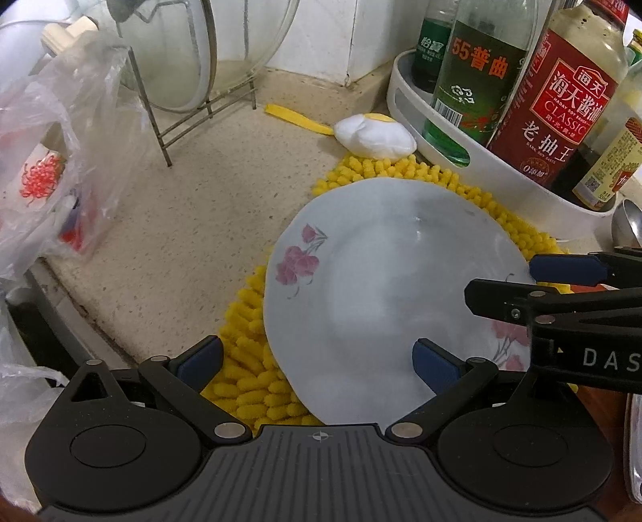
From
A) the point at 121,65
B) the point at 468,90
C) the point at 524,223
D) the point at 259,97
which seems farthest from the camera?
the point at 259,97

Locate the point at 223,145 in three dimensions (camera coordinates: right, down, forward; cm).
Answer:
(-9.2, -12.0, 25.5)

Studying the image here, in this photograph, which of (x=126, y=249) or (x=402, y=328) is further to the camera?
(x=126, y=249)

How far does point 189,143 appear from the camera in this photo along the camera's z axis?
25.6 centimetres

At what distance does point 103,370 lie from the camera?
0.077 metres

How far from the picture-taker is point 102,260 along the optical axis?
189 millimetres

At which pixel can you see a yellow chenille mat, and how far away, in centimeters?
(249, 361), 14.9 centimeters

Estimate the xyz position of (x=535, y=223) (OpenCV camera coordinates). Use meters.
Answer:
(0.179, -0.041, 0.202)

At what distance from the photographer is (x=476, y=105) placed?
7.21 inches

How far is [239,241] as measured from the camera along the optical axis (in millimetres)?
204

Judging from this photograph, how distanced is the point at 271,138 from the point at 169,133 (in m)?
0.101

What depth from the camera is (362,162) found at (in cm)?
22.3

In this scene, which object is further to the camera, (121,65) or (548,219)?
(548,219)

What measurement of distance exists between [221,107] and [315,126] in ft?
0.311

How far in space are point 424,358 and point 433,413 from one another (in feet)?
0.207

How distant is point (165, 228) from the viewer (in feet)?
0.676

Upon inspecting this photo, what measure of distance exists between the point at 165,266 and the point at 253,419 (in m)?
0.122

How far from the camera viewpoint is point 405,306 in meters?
0.169

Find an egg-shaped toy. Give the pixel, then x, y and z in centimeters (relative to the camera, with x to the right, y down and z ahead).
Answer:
(372, 134), at (3.9, -10.4, 20.7)

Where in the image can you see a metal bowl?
(626,229)
